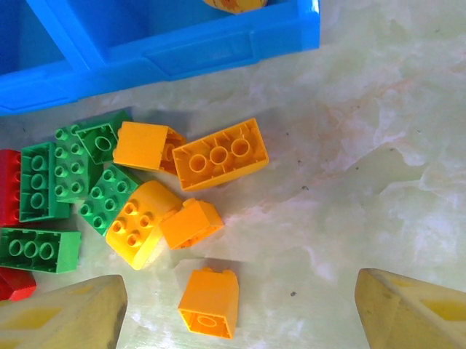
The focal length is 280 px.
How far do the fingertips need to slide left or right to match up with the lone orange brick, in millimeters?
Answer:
17 left
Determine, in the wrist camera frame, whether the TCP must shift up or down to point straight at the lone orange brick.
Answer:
down
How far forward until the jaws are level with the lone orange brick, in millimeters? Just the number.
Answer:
58
